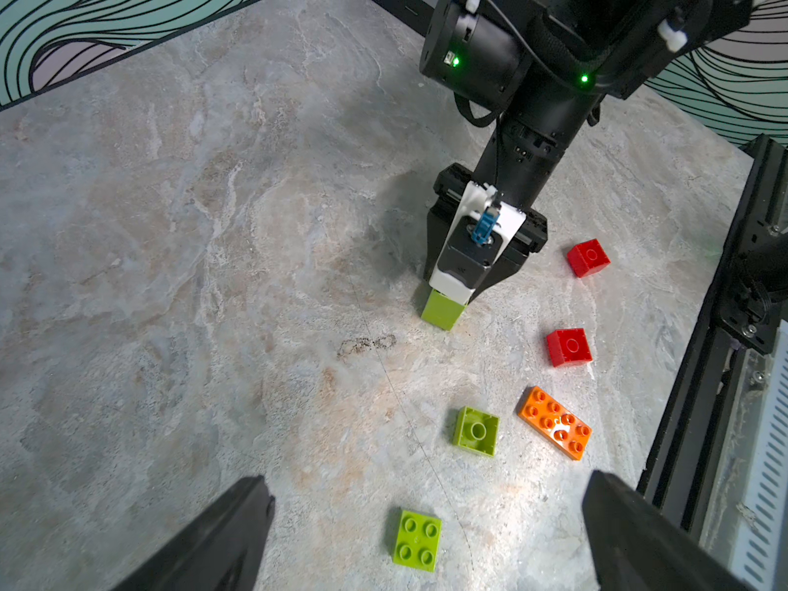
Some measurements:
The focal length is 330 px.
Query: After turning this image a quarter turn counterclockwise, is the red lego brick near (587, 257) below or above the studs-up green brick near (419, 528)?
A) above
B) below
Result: A) above
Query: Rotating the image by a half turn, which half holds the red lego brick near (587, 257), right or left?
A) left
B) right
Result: A) left
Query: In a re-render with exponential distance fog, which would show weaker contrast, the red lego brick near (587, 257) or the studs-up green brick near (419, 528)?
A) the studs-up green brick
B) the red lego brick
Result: B) the red lego brick
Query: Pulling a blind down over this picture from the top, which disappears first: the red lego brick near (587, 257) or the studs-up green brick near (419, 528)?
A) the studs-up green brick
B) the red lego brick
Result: B) the red lego brick
